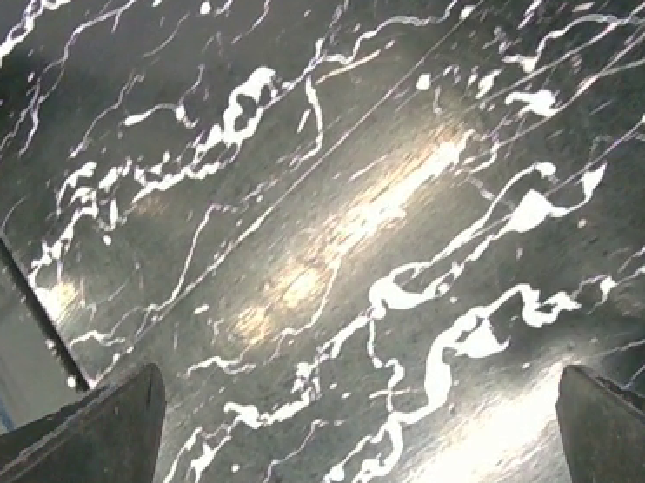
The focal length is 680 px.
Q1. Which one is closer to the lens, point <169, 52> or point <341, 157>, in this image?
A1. point <341, 157>

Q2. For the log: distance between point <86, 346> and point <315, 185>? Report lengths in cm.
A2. 17.5 cm

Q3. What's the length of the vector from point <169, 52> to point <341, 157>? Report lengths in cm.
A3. 12.5 cm

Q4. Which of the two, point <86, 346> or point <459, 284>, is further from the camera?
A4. point <86, 346>

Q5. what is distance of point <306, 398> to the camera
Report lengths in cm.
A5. 34.0 cm

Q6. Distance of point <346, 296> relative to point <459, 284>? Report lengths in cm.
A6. 5.7 cm

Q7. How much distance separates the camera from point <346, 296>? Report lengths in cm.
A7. 33.4 cm

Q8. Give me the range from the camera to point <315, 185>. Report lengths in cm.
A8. 34.6 cm

